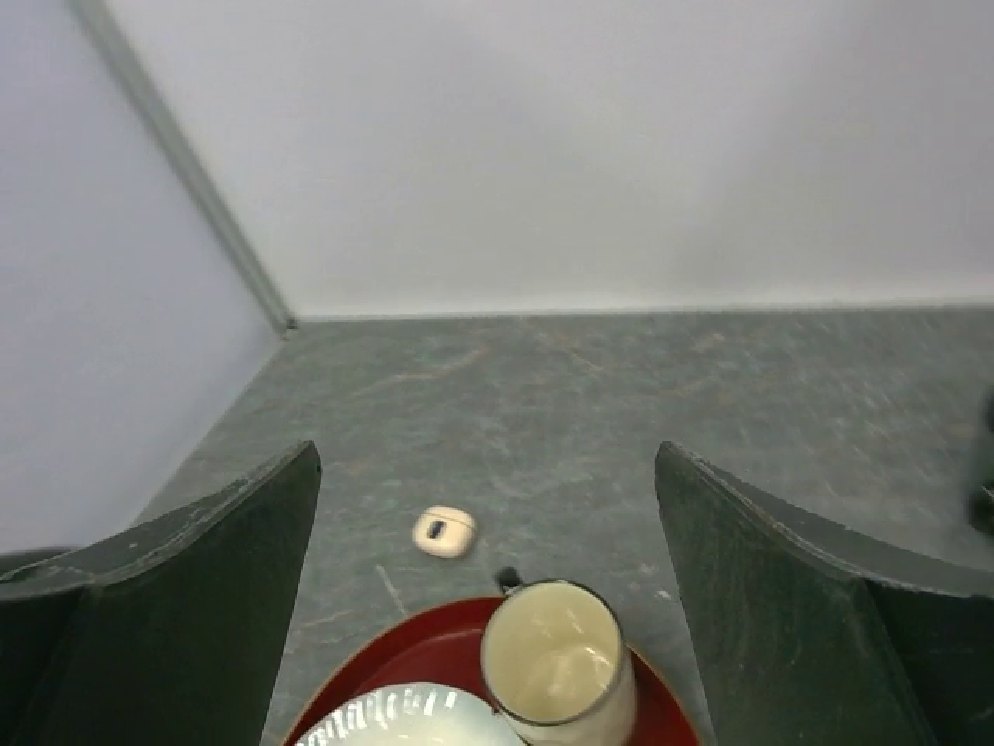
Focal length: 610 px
(1) How far must the end effector move forward until its tips are level with the paper cup at (552,665)?
A. 5cm
B. 8cm
C. 4cm
Solution: C
(2) sideways move needed to align with the paper cup at (552,665)?
A. left by 4cm
B. right by 4cm
Solution: B
